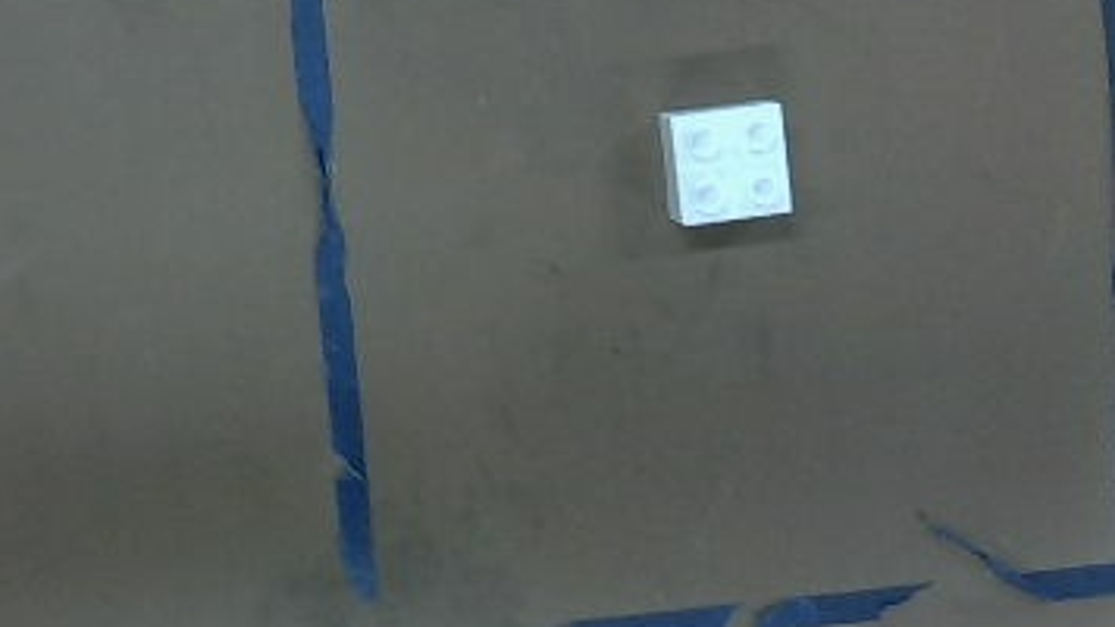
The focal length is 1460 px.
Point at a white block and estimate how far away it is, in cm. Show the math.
Pixel: (721, 148)
Endpoints: (664, 171), (785, 157)
Size in pixels = √((785 − 664)² + (171 − 157)²) = 122 px
True size ≈ 3.5 cm
Distance = focal length × true size ÷ size in pixels = 1460 × 3.5 ÷ 122 = 41.9 cm
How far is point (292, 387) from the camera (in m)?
0.437
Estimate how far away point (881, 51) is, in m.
0.432
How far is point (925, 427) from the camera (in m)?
0.442
